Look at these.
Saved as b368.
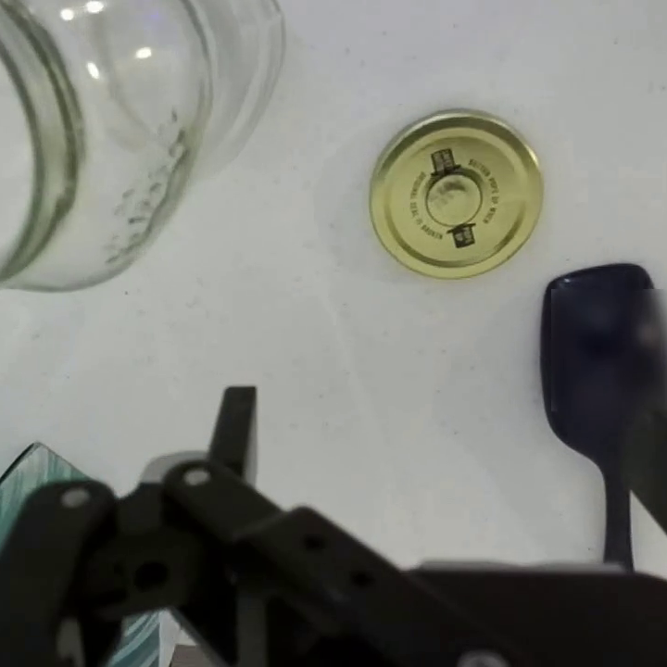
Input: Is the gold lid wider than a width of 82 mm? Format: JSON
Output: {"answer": false}
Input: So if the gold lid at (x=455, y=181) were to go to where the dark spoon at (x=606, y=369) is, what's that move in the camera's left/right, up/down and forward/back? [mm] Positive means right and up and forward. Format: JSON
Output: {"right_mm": 66, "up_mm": -73, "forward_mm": 18}
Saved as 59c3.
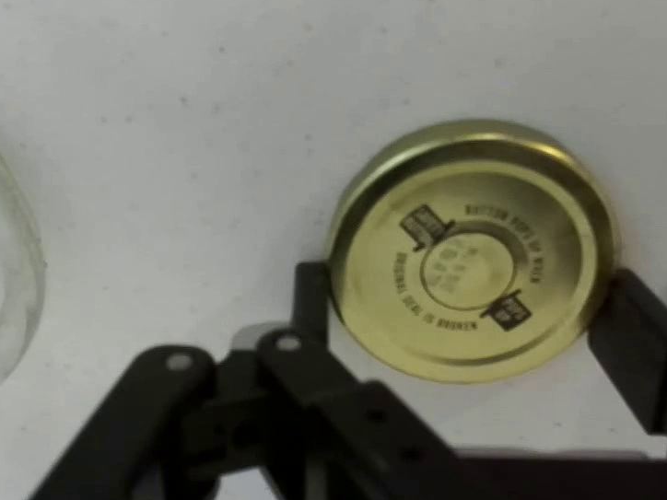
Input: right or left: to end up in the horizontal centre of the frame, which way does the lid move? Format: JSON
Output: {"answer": "left"}
